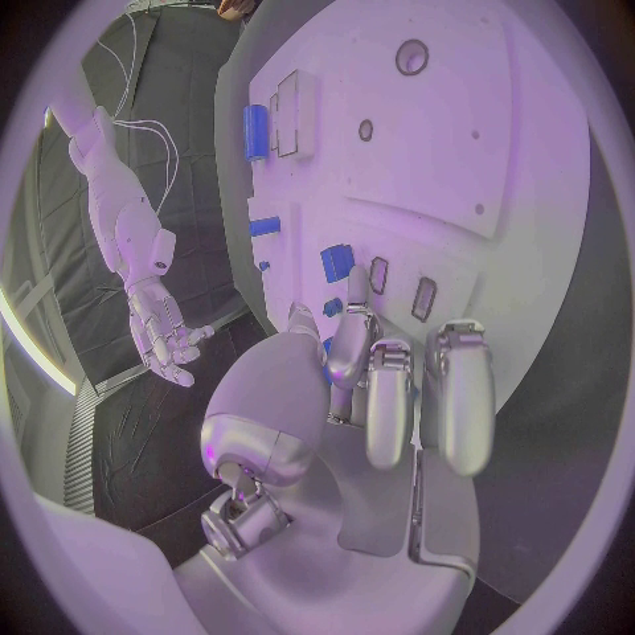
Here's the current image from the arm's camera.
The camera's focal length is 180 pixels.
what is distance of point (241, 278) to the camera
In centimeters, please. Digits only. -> 56.8
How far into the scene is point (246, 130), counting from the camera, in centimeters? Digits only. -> 17.9
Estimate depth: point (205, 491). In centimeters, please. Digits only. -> 50.3
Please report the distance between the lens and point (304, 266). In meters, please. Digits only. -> 0.221
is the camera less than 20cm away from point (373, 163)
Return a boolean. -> true
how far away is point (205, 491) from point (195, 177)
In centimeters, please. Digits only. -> 124.2
